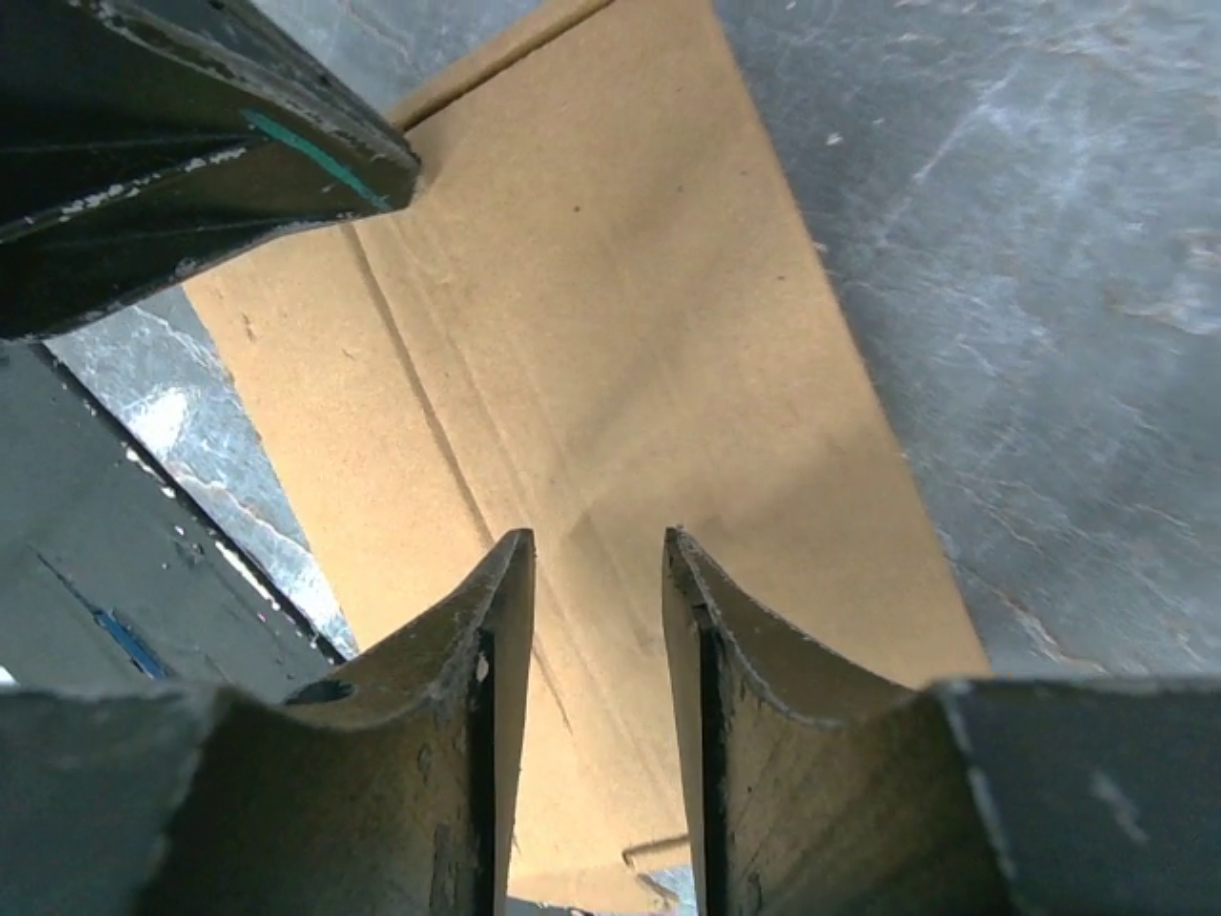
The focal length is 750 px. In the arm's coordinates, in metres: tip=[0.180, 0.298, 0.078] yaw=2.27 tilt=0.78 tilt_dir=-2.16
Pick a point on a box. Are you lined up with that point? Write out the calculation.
Box: pixel (592, 348)
Going straight down, the gripper lands at: (613, 534)
Error right in the image ≈ -0.004 m
Error up in the image ≈ 0.040 m
Image right, in the arm's axes = (cos(yaw), sin(yaw)) = (cos(2.27), sin(2.27)) = (-0.644, 0.765)
Image up, in the arm's axes = (-sin(yaw), cos(yaw)) = (-0.765, -0.644)
Move = error right · image right + error up · image up = -0.004 · (-0.644, 0.765) + 0.040 · (-0.765, -0.644) = (-0.028, -0.029) m
New position = tip + move = (0.180, 0.298) + (-0.028, -0.029) = (0.152, 0.269) m
Length of the move = √((-0.028)² + (-0.029)²) = 0.040 m
Lined up (within 0.02 m)? 0.040 ≥ 0.02, so no
